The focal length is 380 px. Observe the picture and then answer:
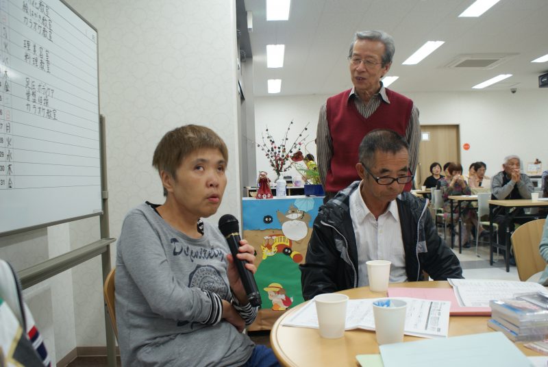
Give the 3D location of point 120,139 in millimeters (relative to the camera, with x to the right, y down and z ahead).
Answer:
(-1073, -310, 2652)

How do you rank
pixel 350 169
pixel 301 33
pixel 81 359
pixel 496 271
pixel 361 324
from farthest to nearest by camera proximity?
pixel 301 33, pixel 496 271, pixel 81 359, pixel 350 169, pixel 361 324

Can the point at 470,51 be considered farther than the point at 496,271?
Yes

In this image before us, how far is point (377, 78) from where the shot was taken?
2010mm

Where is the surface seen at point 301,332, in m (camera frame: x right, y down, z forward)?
(0.07, 0.38, 0.96)

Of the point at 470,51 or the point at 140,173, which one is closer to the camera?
the point at 140,173

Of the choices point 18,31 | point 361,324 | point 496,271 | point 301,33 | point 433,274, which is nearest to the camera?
point 361,324

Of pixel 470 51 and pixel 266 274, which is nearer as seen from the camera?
pixel 266 274

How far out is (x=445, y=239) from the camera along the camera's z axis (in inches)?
263

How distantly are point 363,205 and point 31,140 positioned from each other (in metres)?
1.31

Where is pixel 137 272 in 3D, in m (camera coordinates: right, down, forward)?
(-0.38, 0.25, 1.06)

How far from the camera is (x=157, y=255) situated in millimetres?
1078

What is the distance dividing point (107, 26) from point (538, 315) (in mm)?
2854

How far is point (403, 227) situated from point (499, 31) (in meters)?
6.08

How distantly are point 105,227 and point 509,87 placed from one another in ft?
36.7

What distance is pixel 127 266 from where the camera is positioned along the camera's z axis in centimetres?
108

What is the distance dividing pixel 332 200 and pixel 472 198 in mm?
4757

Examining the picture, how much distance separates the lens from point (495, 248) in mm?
5852

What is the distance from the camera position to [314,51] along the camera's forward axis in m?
6.89

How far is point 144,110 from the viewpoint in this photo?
105 inches

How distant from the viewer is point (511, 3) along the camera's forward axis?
16.8ft

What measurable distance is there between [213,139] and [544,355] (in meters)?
1.03

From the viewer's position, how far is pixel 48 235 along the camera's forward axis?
7.70 feet
